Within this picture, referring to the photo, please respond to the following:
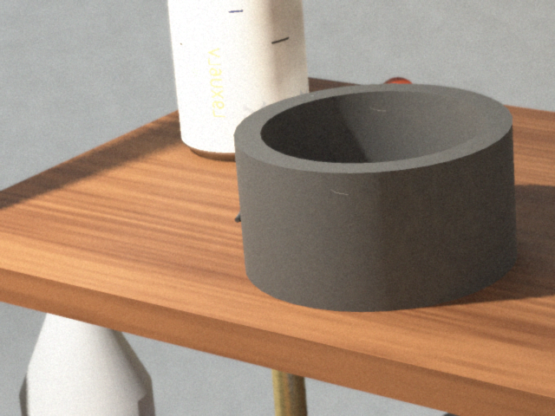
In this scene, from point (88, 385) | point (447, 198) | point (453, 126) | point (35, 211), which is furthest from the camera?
point (88, 385)

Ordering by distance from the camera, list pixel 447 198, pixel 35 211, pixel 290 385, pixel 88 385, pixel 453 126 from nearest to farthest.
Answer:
pixel 447 198 → pixel 453 126 → pixel 35 211 → pixel 88 385 → pixel 290 385

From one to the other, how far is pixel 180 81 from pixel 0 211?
91mm

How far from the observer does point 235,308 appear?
66.6cm

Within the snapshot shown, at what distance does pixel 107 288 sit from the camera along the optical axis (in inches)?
27.21

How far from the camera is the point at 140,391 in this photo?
0.900 metres

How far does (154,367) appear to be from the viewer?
3.167 m

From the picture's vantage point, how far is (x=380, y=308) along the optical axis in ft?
2.147

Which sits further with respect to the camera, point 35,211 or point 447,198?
point 35,211

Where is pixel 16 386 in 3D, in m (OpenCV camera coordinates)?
(-0.407, 0.277, 3.143)

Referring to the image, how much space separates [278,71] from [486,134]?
14.8cm

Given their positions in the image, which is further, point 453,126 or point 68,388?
point 68,388

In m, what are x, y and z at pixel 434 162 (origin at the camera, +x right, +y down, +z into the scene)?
(0.050, -0.014, 0.642)

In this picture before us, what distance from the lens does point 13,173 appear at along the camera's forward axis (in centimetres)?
409.5

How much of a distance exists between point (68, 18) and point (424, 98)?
4.565 meters

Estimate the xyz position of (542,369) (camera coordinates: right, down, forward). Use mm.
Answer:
(79, 48, 605)

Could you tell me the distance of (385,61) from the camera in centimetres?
463.5

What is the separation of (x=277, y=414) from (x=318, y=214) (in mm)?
343

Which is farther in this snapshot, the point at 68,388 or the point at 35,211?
the point at 68,388

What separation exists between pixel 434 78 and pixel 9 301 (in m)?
3.808

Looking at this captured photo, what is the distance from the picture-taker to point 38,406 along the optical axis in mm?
892

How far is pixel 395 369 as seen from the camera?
0.620 meters

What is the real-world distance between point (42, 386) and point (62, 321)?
0.102ft
